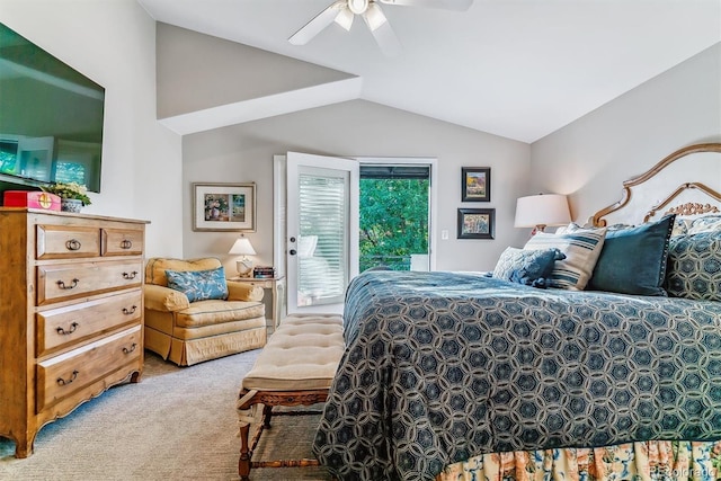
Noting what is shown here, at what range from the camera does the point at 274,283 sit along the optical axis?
3.99 metres

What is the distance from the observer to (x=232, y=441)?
1.86 m

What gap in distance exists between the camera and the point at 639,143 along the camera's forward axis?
2826 millimetres

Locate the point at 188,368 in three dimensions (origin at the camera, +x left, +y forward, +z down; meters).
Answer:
(1.37, 2.95, 1.02)

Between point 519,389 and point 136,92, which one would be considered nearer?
point 519,389

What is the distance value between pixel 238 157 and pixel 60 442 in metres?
3.23

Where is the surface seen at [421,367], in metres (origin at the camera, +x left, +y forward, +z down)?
(-0.22, 1.30, 0.45)

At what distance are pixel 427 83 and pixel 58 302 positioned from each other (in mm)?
3426

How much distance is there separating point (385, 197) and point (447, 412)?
6165mm

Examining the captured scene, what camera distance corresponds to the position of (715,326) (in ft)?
4.48

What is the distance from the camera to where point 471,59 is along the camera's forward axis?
10.1 feet

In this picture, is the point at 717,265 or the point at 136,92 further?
the point at 136,92

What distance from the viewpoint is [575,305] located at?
141 centimetres

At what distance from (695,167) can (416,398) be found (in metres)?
2.38

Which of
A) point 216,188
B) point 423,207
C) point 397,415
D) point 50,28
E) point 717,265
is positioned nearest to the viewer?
point 397,415

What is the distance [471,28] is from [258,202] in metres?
2.86

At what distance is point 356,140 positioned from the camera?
14.8ft

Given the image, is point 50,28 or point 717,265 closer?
point 717,265

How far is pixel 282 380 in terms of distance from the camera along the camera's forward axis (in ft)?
4.96

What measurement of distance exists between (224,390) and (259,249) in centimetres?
212

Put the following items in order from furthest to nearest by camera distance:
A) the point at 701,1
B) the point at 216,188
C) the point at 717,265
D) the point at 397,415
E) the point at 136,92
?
1. the point at 216,188
2. the point at 136,92
3. the point at 701,1
4. the point at 717,265
5. the point at 397,415

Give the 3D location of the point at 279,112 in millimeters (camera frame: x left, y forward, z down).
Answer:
(948, 4363, -1511)

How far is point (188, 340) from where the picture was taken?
117 inches
